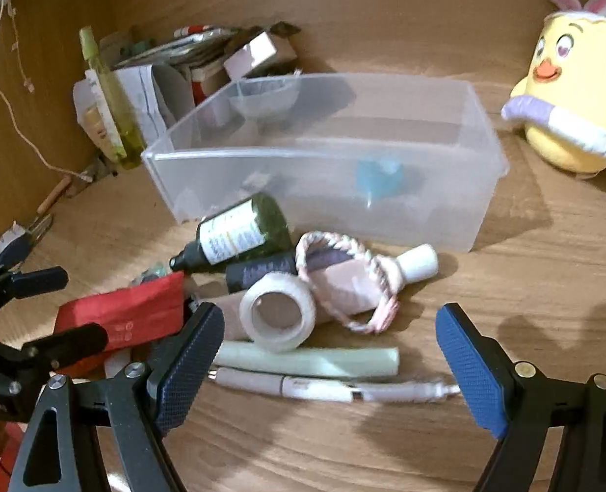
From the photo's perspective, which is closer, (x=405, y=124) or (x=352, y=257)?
(x=352, y=257)

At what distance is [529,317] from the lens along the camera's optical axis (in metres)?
0.148

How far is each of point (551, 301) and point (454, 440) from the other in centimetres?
11.4

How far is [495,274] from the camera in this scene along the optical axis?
0.175 metres

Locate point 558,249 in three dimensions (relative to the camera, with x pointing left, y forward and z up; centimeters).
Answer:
(-19.6, 17.3, -0.6)

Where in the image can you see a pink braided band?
(349,285)

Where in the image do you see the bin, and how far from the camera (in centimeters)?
[324, 158], 16.9 centimeters

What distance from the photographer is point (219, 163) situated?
197 mm

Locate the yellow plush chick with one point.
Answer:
(579,99)

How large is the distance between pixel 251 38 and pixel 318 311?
1.085 ft

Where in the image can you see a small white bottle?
(415, 263)

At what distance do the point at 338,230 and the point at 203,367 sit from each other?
148mm

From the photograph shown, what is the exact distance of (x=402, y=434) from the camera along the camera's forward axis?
4.93 inches

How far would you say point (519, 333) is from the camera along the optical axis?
0.144m

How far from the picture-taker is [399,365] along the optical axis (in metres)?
0.152

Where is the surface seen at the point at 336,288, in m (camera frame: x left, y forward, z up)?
(-0.019, 0.176, -0.025)

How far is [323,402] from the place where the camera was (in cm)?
14.6

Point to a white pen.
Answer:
[334,388]

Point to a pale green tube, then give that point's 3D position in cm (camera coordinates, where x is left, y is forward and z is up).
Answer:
(304, 361), at (0.0, 15.2, -6.1)

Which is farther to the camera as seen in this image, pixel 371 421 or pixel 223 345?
pixel 223 345

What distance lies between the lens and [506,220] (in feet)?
0.670

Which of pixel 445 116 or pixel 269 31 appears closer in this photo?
pixel 445 116

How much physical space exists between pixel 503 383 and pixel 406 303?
0.387 feet
